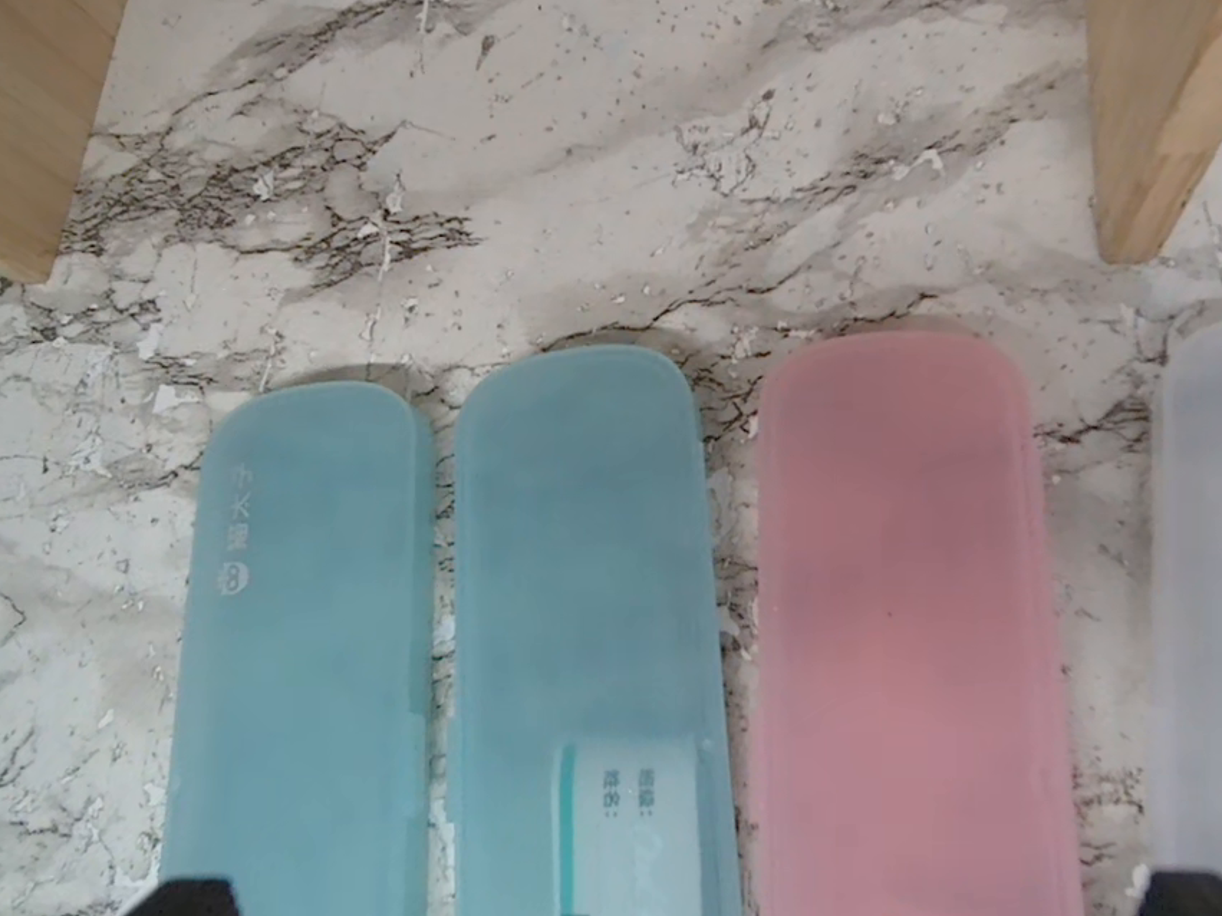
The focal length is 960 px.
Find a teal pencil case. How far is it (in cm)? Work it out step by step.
Position in the image: (302, 707)
Edges: (167, 819), (423, 824)
Apparent size = sqrt((423 - 167)^2 + (824 - 819)^2) = 256 px
Actual size: about 7.7 cm
Distance from the camera = focal length * actual size / apparent size = 960 * 7.7 / 256 = 28.9 cm
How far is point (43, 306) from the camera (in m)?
0.364
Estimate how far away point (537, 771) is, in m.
0.263
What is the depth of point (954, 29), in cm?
31.7
